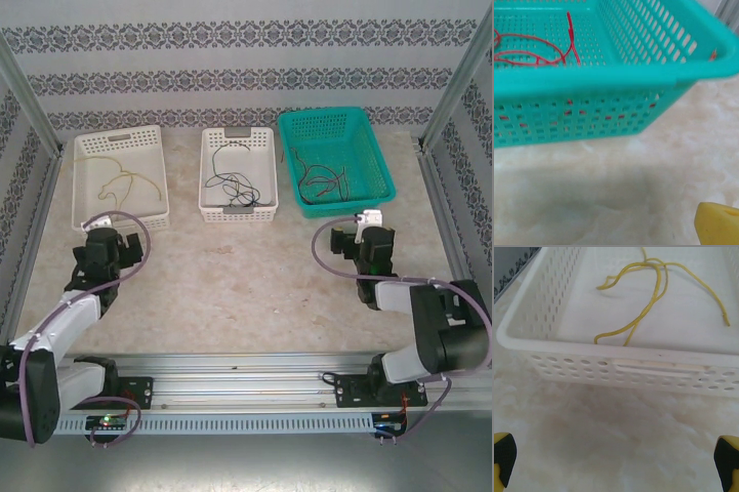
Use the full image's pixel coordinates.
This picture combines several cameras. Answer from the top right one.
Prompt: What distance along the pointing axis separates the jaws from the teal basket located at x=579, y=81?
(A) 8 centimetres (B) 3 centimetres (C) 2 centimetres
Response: (B)

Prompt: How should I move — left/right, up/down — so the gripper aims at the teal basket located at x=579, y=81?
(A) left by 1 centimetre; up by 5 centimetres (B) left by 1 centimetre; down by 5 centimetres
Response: (A)

